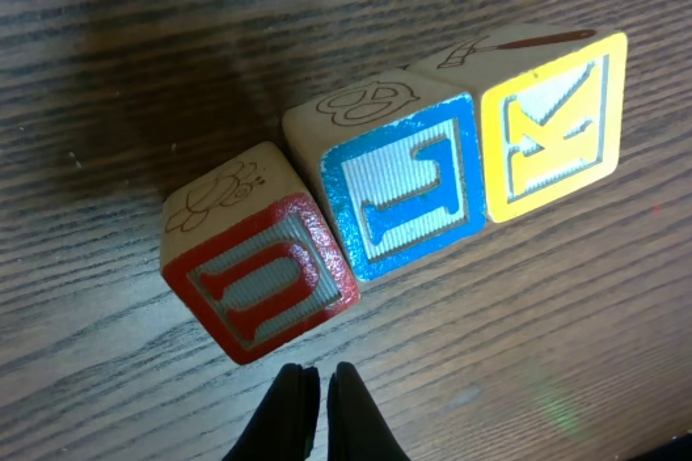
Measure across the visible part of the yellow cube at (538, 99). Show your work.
Physical size ≈ 3.9 cm
Edges: (505, 27), (579, 188)
Size in pixels = √((579 − 505)² + (188 − 27)²) = 177 px
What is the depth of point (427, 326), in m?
0.14
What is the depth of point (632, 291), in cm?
16.3
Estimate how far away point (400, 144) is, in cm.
7.3
